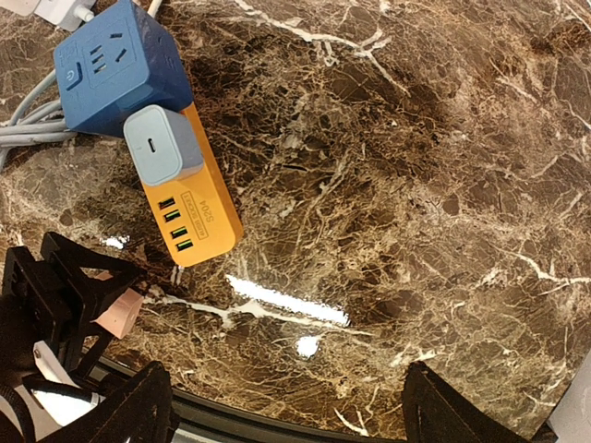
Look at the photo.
> Suppose the fingertips of the gripper sit at the origin. Along the camera axes, x right, y up, z forward, where is the orange power strip, in inches?
(-2.4, 2.4, 4.3)
> Estimate where the plug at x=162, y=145 is relative to the camera in 3D, returning x, y, z in inches with axes x right, y up, z forward.
(-2.6, 1.6, 6.1)
